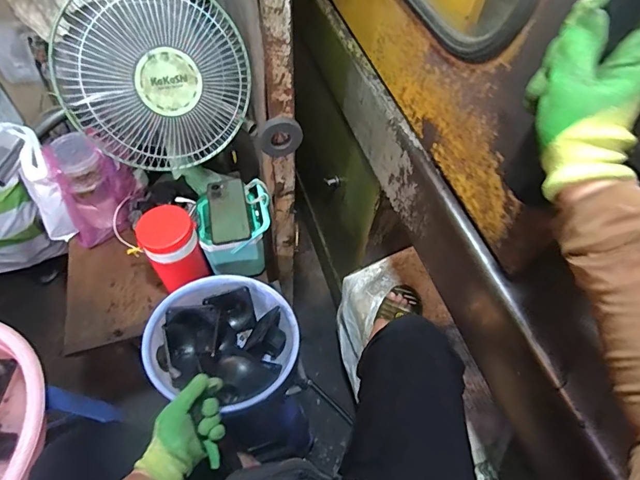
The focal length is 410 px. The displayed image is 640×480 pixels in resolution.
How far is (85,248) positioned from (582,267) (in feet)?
3.409

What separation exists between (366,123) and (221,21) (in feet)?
1.092

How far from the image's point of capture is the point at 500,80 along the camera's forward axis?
46.0 centimetres

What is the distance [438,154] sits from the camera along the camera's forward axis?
601 millimetres

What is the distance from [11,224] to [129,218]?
46.0cm

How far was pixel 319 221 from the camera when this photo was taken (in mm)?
1366

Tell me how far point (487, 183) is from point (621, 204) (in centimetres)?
23.9

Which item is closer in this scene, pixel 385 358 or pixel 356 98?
pixel 385 358

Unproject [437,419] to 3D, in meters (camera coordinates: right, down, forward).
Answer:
(0.151, 0.230, 0.524)

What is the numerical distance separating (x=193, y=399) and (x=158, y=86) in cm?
52.4

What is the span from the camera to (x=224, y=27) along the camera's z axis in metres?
0.773

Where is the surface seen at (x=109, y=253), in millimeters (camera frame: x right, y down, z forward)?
(-507, 33, 986)

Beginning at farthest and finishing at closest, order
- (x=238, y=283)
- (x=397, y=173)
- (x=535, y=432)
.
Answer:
(x=238, y=283)
(x=397, y=173)
(x=535, y=432)

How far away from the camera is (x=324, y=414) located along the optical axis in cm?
120.4

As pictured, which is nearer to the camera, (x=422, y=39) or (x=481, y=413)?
(x=422, y=39)

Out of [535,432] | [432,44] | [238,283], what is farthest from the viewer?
[238,283]

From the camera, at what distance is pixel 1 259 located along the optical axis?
1300mm

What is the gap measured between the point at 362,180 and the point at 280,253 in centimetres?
24.7

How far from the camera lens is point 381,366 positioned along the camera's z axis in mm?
550

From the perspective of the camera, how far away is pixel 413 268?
3.364ft

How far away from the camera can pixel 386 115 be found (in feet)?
2.334

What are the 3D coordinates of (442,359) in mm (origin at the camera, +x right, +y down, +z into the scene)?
(162, 158, 539)

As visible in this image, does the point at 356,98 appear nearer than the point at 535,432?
No
